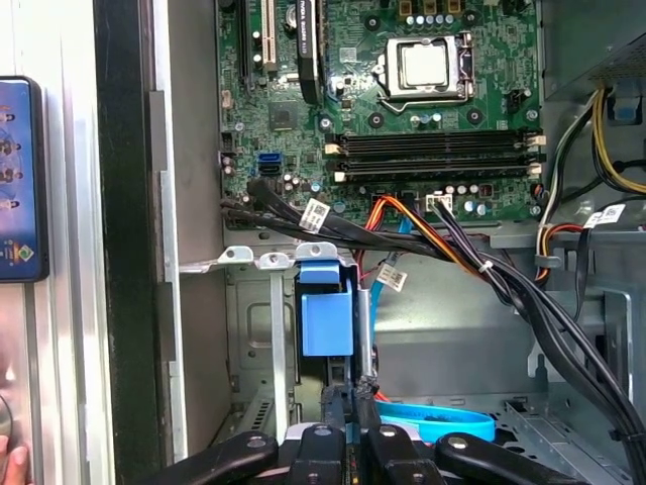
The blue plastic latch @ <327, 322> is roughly 20 mm across.
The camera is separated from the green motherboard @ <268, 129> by 307 mm.
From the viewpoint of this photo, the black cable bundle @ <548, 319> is 221 mm away.
